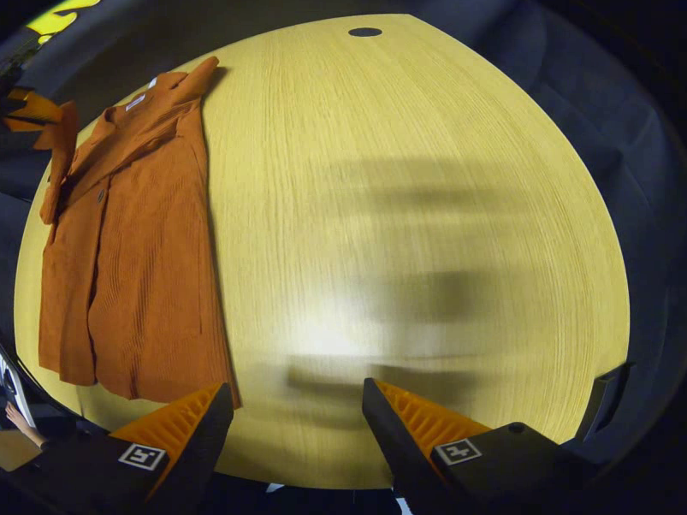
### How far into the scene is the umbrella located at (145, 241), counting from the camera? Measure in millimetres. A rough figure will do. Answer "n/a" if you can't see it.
n/a

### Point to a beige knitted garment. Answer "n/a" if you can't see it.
n/a

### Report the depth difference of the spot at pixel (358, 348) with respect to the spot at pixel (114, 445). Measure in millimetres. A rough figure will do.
140 mm

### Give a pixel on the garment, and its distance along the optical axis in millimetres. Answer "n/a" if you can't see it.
(150, 264), 227 mm

